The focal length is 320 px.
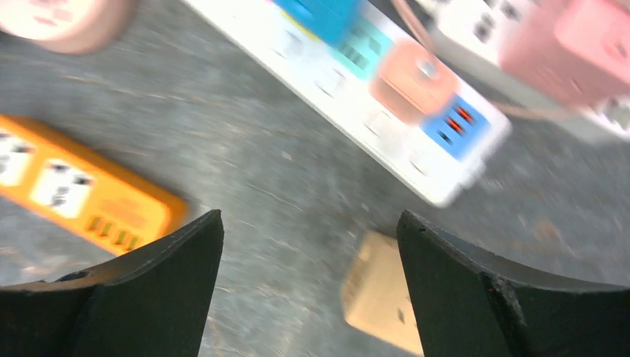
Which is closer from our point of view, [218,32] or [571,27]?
[571,27]

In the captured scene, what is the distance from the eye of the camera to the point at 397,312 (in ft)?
0.65

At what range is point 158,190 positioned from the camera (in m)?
0.25

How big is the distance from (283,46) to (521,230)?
0.752 ft

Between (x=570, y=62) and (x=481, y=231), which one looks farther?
(x=481, y=231)

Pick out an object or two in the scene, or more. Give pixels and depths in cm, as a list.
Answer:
- beige cube [379,294]: 19.9 cm

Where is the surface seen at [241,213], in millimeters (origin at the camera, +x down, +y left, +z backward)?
(27, 57, -257)

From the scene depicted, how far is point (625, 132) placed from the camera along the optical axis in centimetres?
21.6

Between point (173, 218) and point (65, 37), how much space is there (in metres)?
0.15

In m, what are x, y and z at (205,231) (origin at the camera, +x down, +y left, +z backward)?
(0.020, 0.042, -0.124)

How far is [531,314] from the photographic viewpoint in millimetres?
58

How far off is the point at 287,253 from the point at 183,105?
0.14 metres

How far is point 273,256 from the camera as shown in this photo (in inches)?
10.16

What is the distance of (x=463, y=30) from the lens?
216 millimetres

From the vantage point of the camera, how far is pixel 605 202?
9.78 inches

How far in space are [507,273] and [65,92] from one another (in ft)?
1.05

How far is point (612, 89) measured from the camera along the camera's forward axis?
0.17 m
